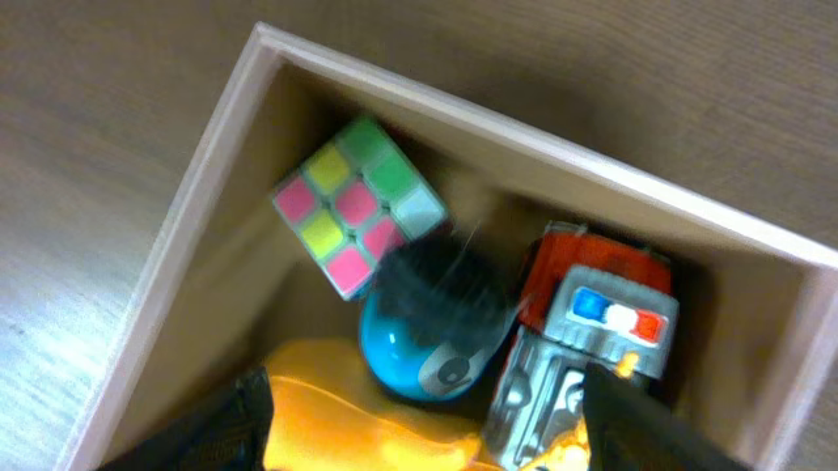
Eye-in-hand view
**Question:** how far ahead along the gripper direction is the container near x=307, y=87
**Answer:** 0.116 m

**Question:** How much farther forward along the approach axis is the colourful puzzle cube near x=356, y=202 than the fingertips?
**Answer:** 0.107 m

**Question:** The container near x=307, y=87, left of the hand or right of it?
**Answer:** left

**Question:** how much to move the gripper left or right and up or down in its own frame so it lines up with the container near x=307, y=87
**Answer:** 0.046 m to the left; 0.053 m up

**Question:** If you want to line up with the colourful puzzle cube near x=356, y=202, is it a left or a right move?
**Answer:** left

